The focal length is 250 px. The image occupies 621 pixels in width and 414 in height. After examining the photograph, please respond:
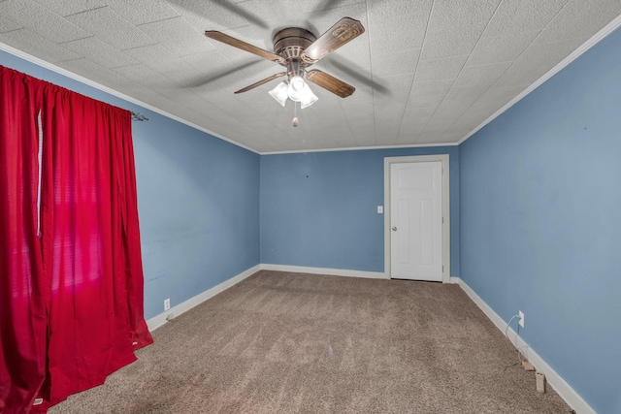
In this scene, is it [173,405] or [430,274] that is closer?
[173,405]

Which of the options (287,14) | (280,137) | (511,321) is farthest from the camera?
(280,137)

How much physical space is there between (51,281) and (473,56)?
329cm

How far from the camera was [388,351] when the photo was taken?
228cm

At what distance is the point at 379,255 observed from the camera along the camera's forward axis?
4.46 m

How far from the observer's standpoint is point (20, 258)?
160cm

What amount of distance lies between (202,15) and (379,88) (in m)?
1.45

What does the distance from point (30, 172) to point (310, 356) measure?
8.16 feet

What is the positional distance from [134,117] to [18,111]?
883 mm

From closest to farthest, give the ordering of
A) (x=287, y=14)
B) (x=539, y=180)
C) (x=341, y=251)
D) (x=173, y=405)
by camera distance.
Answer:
(x=287, y=14), (x=173, y=405), (x=539, y=180), (x=341, y=251)

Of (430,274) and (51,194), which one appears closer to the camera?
(51,194)

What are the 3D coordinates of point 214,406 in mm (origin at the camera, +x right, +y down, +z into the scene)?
(-637, 1331, 1667)

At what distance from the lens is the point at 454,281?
4137 millimetres

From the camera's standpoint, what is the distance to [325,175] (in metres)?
4.71

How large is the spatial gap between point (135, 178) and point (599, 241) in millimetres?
3553

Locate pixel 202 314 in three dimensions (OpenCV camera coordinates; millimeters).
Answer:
(-1301, 1295, 3010)

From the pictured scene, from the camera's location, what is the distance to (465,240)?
3854 mm

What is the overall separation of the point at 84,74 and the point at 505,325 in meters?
4.39

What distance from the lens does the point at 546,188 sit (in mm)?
1950

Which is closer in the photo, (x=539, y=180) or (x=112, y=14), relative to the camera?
(x=112, y=14)

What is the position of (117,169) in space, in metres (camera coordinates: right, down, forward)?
(-1.69, -0.33, 2.20)

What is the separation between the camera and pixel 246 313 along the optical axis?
3062 millimetres

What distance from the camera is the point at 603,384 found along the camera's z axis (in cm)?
146
